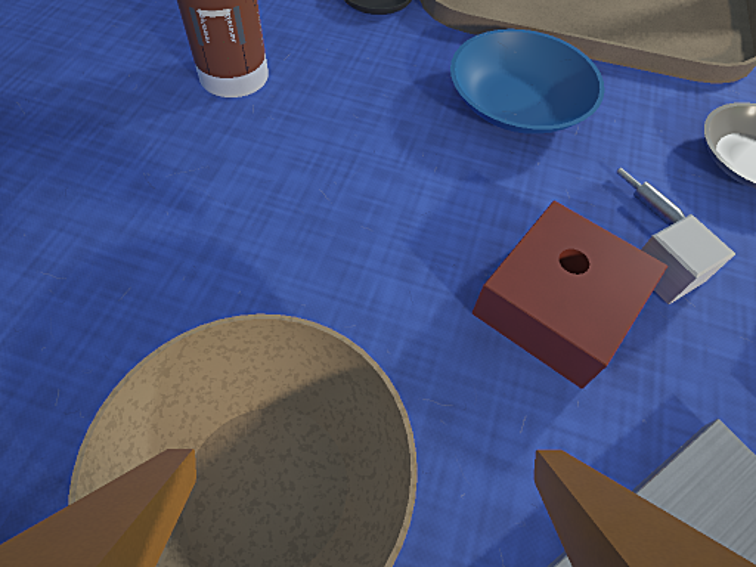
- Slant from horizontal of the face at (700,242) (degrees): 0 deg
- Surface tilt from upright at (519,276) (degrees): 90 deg
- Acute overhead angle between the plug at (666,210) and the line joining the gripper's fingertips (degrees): 56 deg
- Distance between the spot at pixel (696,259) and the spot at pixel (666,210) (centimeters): 5.3cm
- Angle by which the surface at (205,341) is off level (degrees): 79 deg
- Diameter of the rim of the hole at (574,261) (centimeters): 1.5cm
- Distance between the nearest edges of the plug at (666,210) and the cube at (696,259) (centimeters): 1.3cm
